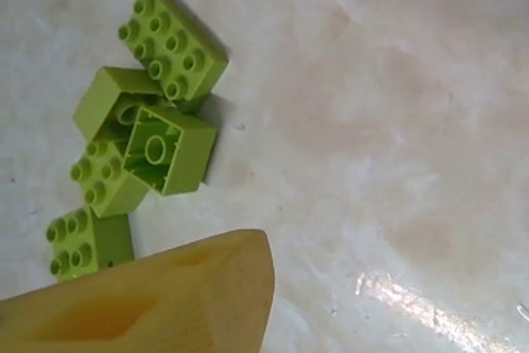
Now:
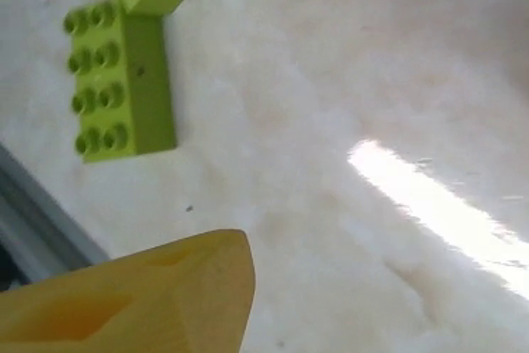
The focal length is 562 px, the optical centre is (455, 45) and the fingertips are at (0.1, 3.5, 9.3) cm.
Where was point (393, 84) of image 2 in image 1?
[303, 251]
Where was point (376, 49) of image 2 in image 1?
[289, 223]
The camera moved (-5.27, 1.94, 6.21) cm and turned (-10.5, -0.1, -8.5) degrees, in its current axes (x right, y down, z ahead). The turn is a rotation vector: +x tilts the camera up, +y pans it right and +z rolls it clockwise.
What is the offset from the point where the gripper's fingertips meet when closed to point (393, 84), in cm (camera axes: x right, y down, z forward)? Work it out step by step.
Same point in image 1: (303, 251)
Lens distortion: small
Corrected for the turn = (303, 251) rotated by (10.5, 0.1, 8.5) degrees = (291, 118)
Parallax in x = 291 - 393 = -102 px
Pixels from centre = 291 - 455 = -164 px
Depth = (focal length × move right - pixels from centre × move ahead) / parallax = (562 × (-5.27) - (-164) × 6.21) / (-102) = (-2961.74 - (-1018.44)) / (-102) = -1943.3 / (-102) = 19.1 cm
Right of the camera = (x - centre x) × depth / focal length = (393 - 455) × 19.1 / 562 = -2.1 cm
Down from the camera = (y - centre y) × depth / focal length = (84 - 45) × 19.1 / 562 = 1.3 cm
From the fingertips = (right, down, depth) - fingertips = (-2.1, 1.3, 19.1) - (0.1, 3.5, 9.3) = (-2.2, -2.2, 9.8) cm
If I closed now, would that point be between the fingertips? no
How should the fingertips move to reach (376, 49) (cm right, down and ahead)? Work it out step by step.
Same point in image 1: (289, 223)
Lens distortion: small
Corrected for the turn = (289, 223) rotated by (10.5, 0.1, 8.5) degrees = (280, 90)
Parallax in x = 280 - 376 = -96 px
Pixels from centre = 280 - 455 = -175 px
Depth = (focal length × move right - pixels from centre × move ahead) / parallax = (562 × (-5.27) - (-175) × 6.21) / (-96) = (-2961.74 - (-1086.75)) / (-96) = -1874.99 / (-96) = 19.5 cm
Right of the camera = (x - centre x) × depth / focal length = (376 - 455) × 19.5 / 562 = -2.7 cm
Down from the camera = (y - centre y) × depth / focal length = (49 - 45) × 19.5 / 562 = 0.1 cm
From the fingertips = (right, down, depth) - fingertips = (-2.7, 0.1, 19.5) - (0.1, 3.5, 9.3) = (-2.8, -3.4, 10.2) cm
If I closed now, would that point be between the fingertips? no
